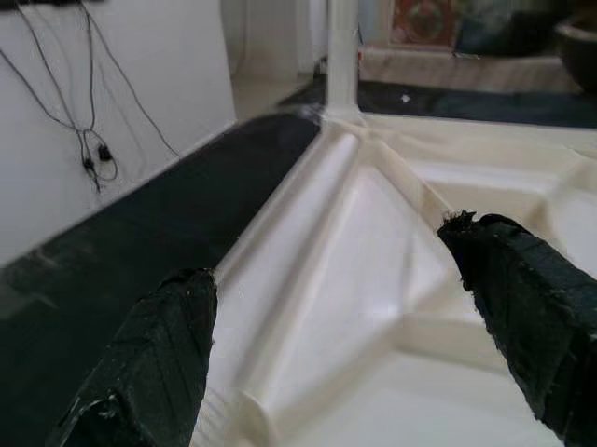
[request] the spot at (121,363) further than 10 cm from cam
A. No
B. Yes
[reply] A.
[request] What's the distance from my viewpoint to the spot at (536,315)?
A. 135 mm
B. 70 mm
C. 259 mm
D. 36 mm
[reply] B.
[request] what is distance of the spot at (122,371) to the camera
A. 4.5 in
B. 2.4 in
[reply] B.
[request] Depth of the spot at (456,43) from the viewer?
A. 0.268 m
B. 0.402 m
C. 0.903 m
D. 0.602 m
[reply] C.
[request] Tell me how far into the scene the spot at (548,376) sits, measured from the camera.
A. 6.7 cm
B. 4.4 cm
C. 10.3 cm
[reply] A.
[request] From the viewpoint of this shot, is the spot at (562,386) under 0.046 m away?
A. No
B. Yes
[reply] A.
